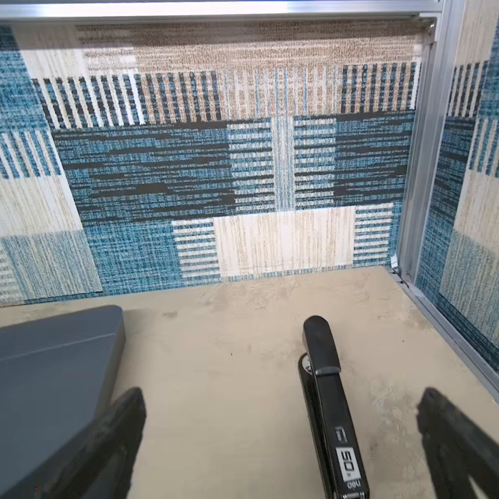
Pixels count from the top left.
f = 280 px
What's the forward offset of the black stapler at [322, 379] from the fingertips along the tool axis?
114 mm
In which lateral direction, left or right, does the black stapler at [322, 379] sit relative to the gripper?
right
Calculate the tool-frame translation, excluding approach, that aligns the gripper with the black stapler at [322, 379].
38 mm to the right, then 128 mm down
